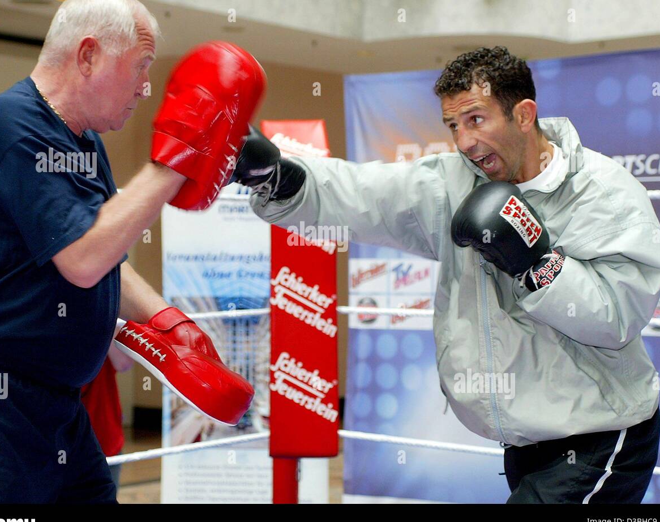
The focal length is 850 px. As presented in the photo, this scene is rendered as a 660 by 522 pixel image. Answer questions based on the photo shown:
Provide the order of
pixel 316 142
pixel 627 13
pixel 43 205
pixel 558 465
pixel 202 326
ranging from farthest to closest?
pixel 627 13 → pixel 202 326 → pixel 316 142 → pixel 558 465 → pixel 43 205

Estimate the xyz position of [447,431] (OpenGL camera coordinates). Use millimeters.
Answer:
(461, -668, -3332)

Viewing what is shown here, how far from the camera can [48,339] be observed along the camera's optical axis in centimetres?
125

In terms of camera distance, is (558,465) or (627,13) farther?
(627,13)

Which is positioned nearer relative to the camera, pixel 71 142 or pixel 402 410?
pixel 71 142

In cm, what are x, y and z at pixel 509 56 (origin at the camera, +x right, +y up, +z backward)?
(35, 40, -165)

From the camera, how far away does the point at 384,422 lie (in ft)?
11.2

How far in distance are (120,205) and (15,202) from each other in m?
0.15

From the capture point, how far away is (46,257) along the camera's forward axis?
1176 mm

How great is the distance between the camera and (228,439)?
2487 millimetres

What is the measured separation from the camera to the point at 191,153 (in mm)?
1279

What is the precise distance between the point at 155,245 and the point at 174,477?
2291mm

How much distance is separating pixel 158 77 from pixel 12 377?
453 centimetres

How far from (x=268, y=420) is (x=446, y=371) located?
226 centimetres

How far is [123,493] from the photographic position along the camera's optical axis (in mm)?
4108

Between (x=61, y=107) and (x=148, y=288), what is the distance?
41 centimetres

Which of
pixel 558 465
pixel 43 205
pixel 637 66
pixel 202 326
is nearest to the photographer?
pixel 43 205

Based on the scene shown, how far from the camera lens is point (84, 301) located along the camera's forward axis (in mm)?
1282

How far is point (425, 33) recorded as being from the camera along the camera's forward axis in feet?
15.5

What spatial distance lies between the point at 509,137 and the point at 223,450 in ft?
8.52

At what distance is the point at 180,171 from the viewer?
1.27 meters

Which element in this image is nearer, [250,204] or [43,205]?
[43,205]

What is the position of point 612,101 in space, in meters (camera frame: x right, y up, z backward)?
(0.98, 0.55, -2.96)
